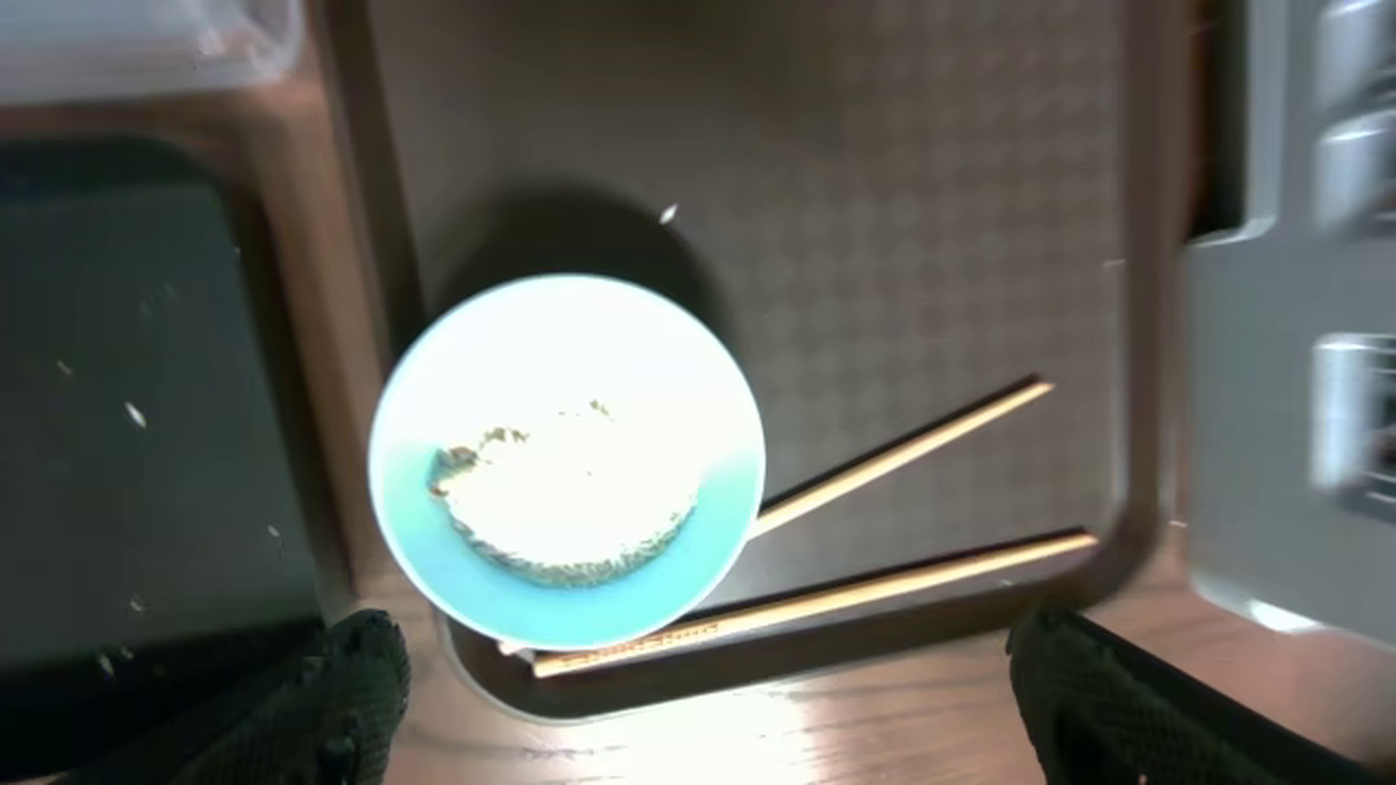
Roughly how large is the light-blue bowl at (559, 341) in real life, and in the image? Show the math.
Real size ~ 12.0 cm
Edges: (369, 462), (764, 462)
Size in pixels = 764 - 369 = 395 px
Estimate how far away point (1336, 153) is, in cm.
23.4
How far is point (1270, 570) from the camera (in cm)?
27.7
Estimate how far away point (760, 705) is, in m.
0.296
